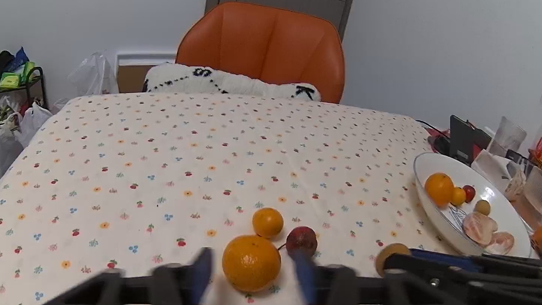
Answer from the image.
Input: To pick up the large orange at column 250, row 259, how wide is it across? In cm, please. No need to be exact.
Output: 4
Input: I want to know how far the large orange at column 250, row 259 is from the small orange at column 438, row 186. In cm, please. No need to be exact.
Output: 25
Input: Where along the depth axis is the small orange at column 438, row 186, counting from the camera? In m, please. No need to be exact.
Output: 0.28
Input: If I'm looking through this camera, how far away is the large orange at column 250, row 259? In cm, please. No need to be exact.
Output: 17
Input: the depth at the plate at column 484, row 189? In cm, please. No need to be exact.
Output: 32
